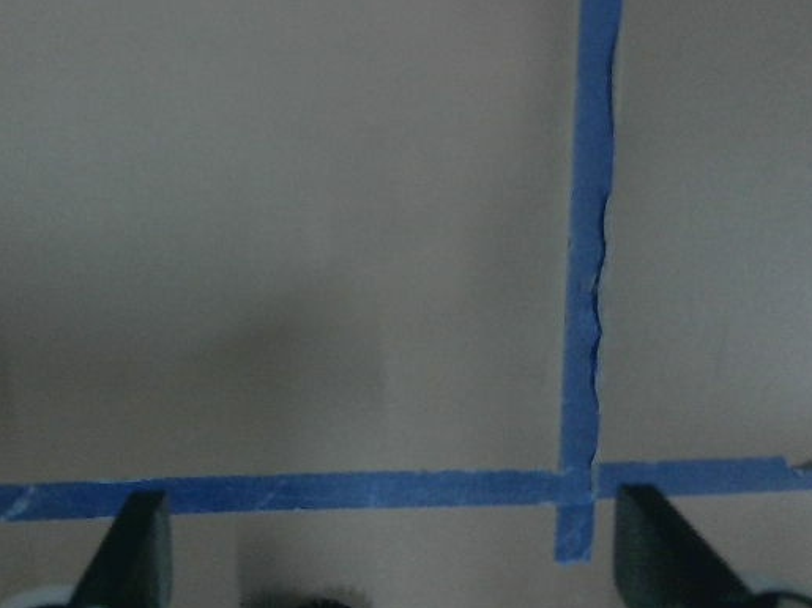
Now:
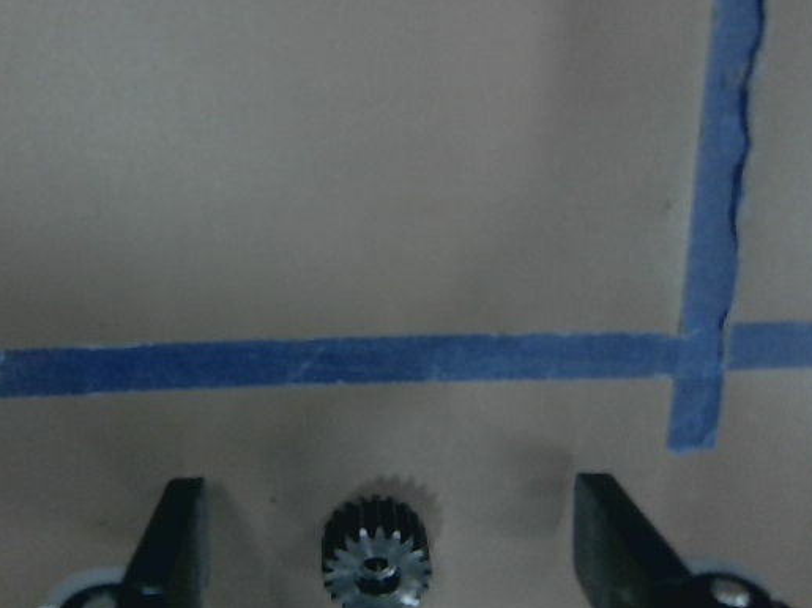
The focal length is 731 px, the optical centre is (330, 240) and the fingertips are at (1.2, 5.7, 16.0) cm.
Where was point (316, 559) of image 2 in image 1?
out of view
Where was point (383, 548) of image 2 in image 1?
out of view
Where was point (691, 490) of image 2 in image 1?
[576, 595]
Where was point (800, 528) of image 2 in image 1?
out of view
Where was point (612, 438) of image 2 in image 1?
[511, 553]
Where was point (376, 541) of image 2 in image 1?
out of view
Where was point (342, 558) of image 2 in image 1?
out of view
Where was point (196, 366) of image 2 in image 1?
[185, 496]
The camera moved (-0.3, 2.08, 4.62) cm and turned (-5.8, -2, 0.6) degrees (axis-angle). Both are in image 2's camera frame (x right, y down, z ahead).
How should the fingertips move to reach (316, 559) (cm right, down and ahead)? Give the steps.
Match in image 1: out of view, so can't triangulate
Estimated depth ≈ 15.7 cm
Right of the camera = (x − centre x) × depth / focal length = (316 − 330) × 15.7 / 731 = -0.3 cm
Down from the camera = (y − centre y) × depth / focal length = (559 − 240) × 15.7 / 731 = 6.9 cm
From the fingertips = (right, down, depth) − fingertips = (-0.3, 6.9, 15.7) − (1.2, 5.7, 16.0) = (-1.5, 1.2, -0.3) cm
Between the fingers? maybe
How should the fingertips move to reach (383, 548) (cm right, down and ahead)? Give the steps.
Match in image 1: out of view, so can't triangulate
Estimated depth ≈ 14.7 cm
Right of the camera = (x − centre x) × depth / focal length = (383 − 330) × 14.7 / 731 = 1.1 cm
Down from the camera = (y − centre y) × depth / focal length = (548 − 240) × 14.7 / 731 = 6.2 cm
From the fingertips = (right, down, depth) − fingertips = (1.1, 6.2, 14.7) − (1.2, 5.7, 16.0) = (-0.1, 0.5, -1.3) cm
Between the fingers? yes
